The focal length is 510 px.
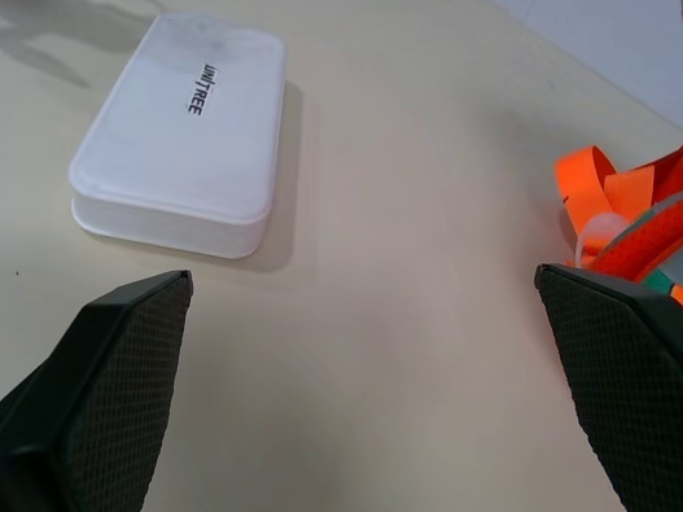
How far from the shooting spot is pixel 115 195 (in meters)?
0.191

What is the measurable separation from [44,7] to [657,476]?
369 mm

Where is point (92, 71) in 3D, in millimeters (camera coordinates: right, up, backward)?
(-139, 103, -276)

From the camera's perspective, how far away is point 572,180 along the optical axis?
0.300 m

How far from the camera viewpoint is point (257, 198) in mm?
211

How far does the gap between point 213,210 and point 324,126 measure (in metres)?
0.141

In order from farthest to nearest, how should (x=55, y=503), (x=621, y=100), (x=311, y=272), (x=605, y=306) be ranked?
(x=621, y=100) > (x=311, y=272) > (x=605, y=306) > (x=55, y=503)

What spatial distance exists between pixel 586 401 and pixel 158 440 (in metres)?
0.071

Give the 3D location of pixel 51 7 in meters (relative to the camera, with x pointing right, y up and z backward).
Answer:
(-0.179, 0.154, -0.303)

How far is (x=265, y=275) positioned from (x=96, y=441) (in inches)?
6.33

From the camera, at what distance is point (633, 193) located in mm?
283

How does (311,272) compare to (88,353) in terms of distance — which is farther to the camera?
(311,272)

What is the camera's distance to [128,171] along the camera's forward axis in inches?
7.81

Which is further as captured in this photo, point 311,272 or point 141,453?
point 311,272

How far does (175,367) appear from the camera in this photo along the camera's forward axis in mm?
95

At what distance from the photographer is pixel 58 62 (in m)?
0.272

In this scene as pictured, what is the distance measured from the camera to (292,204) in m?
0.261

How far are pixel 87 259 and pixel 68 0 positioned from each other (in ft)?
0.704

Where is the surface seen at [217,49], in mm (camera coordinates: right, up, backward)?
(-70, 115, -280)

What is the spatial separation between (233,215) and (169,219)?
25mm

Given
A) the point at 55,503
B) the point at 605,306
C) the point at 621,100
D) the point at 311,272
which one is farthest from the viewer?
the point at 621,100

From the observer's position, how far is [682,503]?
0.065 meters
